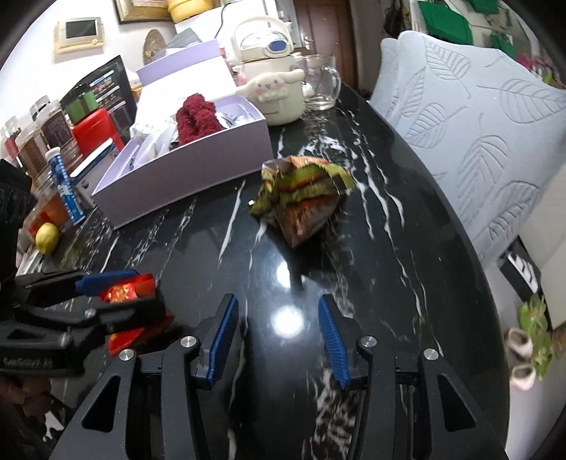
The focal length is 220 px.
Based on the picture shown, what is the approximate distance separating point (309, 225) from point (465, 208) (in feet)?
0.910

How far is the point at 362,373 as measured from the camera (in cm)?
6.2

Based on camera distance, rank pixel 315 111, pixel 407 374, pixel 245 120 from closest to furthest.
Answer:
pixel 407 374, pixel 245 120, pixel 315 111

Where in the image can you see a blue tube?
(65, 184)

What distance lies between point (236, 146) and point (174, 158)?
2.63 inches

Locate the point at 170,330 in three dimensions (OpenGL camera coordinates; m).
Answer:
(-0.077, -0.063, -0.132)

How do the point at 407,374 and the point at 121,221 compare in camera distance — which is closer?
the point at 407,374

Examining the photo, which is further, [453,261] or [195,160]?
[195,160]

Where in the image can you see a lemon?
(48, 237)

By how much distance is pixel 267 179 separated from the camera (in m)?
0.116

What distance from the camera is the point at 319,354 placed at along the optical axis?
0.362 ft

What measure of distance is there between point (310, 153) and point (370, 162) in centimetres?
7.3

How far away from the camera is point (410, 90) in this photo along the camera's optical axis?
31.3cm

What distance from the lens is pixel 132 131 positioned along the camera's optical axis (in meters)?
0.264

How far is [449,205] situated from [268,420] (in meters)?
0.230

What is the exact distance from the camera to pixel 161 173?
201 mm

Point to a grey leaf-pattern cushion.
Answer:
[478, 117]

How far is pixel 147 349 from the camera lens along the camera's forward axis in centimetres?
12.1

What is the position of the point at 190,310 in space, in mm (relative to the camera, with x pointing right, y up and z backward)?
(-63, -49, -140)

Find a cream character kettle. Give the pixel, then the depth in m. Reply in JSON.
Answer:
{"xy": [272, 88], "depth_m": 0.247}

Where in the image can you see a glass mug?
[322,88]

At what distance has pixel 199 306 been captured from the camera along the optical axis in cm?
14.2
